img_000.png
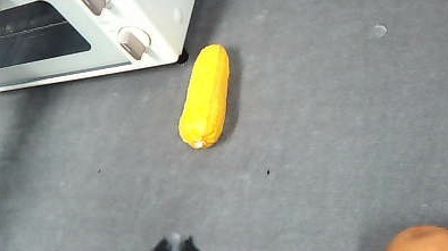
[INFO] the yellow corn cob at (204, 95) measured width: 4.5 centimetres.
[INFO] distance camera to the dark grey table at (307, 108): 50.7 centimetres.
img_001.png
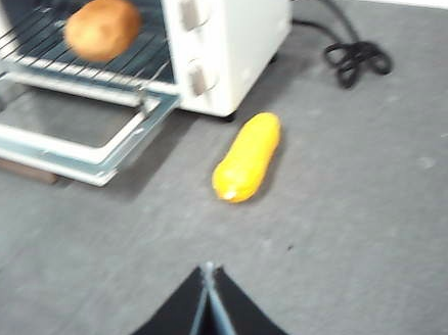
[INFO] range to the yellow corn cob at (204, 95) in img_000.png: 53.2 centimetres.
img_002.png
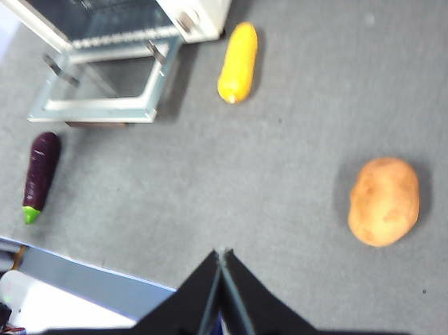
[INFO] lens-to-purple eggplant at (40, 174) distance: 62.5 centimetres.
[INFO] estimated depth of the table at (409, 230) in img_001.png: 42.6 centimetres.
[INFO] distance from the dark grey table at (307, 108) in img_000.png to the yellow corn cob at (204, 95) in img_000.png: 10.4 centimetres.
